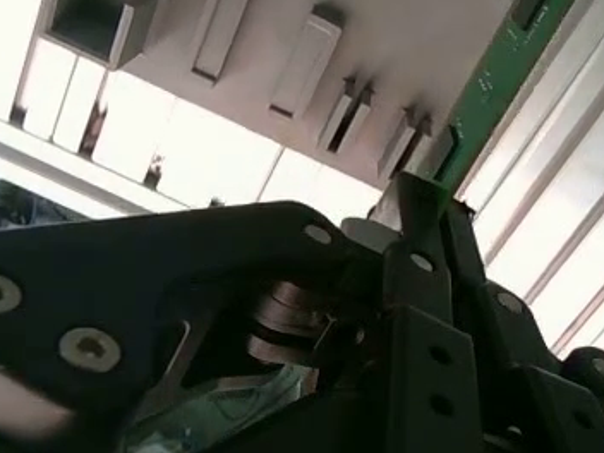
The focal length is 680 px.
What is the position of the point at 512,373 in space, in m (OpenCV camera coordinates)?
(0.033, 0.023, 0.104)

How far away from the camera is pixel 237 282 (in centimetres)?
10.3

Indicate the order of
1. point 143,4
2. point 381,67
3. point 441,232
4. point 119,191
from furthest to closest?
point 119,191, point 381,67, point 143,4, point 441,232

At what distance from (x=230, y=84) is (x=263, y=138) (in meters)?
0.04

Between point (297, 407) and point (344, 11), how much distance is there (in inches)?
11.49

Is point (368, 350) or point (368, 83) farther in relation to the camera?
point (368, 83)

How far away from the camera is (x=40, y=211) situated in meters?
1.39

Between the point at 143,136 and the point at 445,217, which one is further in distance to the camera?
the point at 143,136

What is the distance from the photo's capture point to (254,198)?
0.41m

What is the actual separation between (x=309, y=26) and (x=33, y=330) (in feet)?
0.95

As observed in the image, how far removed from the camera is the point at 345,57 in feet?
1.17

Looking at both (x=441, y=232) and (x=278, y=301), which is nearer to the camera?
(x=278, y=301)

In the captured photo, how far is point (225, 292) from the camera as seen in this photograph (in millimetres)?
103

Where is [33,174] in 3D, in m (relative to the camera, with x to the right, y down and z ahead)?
(-0.155, -0.030, 0.417)

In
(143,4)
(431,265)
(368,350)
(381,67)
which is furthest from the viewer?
(381,67)

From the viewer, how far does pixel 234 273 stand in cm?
10.1

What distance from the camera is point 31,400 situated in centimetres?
7.0

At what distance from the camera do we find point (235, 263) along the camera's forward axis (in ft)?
0.33

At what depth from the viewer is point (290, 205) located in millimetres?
123

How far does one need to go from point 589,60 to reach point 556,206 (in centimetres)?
8.6

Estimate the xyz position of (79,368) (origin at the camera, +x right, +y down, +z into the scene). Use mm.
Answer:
(-23, 15, 74)

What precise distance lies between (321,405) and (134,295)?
0.03 meters

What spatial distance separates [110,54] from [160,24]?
1.46 inches
